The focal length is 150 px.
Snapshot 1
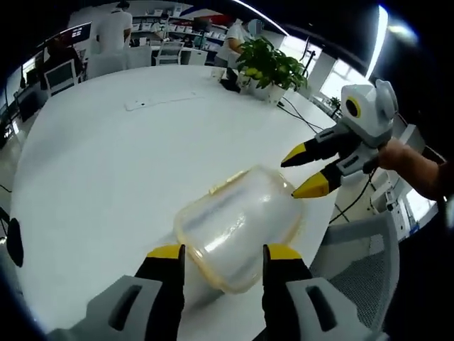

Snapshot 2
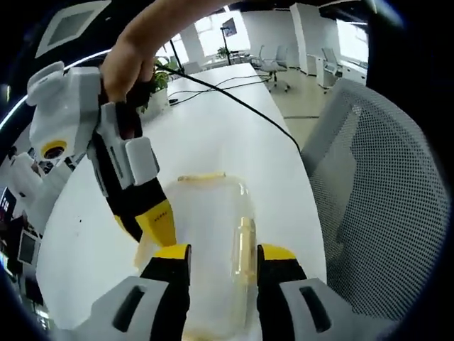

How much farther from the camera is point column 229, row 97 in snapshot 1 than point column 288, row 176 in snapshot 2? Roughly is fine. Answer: 34 centimeters.
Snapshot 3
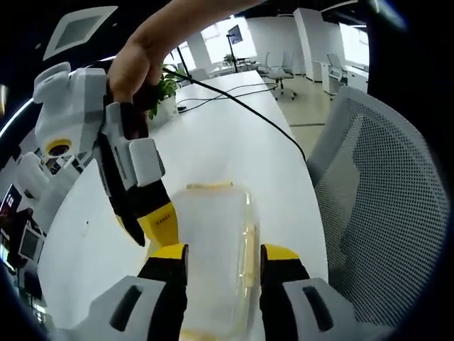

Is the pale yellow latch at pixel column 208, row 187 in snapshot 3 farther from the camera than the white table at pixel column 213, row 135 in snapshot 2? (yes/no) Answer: No.
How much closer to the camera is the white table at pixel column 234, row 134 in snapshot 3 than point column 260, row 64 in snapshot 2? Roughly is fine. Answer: 186 centimeters.
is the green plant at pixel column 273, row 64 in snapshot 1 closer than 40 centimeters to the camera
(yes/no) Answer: No.
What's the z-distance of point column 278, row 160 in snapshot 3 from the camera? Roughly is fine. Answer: Approximately 29 centimeters.
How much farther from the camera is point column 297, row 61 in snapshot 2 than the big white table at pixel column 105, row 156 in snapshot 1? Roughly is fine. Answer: 327 centimeters.
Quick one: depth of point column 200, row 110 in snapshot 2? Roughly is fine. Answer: Approximately 51 centimeters.
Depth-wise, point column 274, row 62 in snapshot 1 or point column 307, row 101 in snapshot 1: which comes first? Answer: Point column 274, row 62 in snapshot 1.
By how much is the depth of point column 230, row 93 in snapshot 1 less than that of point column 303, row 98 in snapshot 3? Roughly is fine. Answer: 189 centimeters.
